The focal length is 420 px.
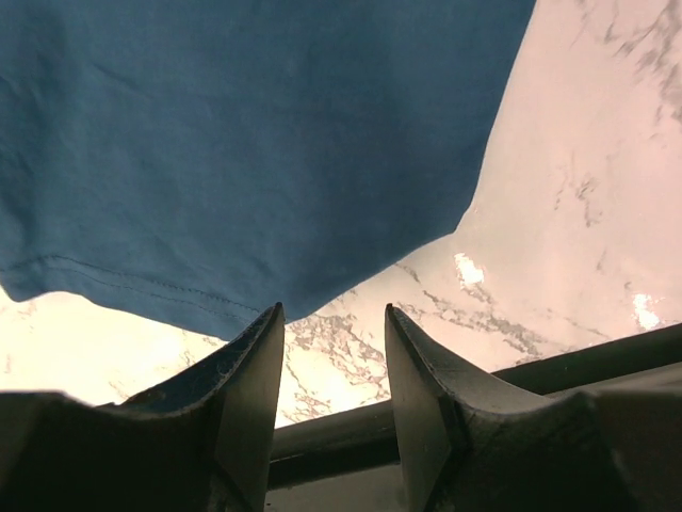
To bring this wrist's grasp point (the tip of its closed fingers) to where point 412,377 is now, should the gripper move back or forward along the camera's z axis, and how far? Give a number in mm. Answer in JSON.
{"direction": "back", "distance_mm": 56}

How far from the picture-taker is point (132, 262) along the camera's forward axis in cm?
17.6

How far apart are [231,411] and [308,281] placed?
0.334 feet

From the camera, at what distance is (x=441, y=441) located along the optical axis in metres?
0.068

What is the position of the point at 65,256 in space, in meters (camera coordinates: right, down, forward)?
(-0.117, 0.000, 0.177)

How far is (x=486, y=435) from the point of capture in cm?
4.8

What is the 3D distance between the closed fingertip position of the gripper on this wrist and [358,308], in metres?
0.033

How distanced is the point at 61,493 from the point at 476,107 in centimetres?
14.9

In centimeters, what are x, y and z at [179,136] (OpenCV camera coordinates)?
(-6.0, -4.5, 15.5)

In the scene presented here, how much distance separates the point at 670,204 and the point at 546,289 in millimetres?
54

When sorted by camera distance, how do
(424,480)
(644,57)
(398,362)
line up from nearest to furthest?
1. (424,480)
2. (398,362)
3. (644,57)

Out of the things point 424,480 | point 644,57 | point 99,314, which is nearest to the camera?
point 424,480

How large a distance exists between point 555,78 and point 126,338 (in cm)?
20.6

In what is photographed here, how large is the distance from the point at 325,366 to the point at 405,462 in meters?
0.091

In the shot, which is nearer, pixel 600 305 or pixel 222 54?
pixel 222 54

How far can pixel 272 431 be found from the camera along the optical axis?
0.118 metres

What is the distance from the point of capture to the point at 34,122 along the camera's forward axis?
15.4cm

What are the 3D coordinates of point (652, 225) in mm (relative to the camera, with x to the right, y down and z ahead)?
(120, -12, 158)

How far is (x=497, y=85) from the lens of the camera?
14.1cm

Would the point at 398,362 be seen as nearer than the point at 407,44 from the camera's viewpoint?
Yes

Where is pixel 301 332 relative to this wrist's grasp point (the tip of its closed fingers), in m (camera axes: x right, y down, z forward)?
(-0.015, 0.013, 0.038)

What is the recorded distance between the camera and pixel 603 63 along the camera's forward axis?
138 mm

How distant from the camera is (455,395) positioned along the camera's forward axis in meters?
0.071

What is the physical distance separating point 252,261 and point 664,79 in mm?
162

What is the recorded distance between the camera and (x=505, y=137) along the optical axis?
0.149m

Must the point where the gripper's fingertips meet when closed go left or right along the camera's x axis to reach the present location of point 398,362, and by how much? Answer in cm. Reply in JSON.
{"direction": "right", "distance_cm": 1.8}
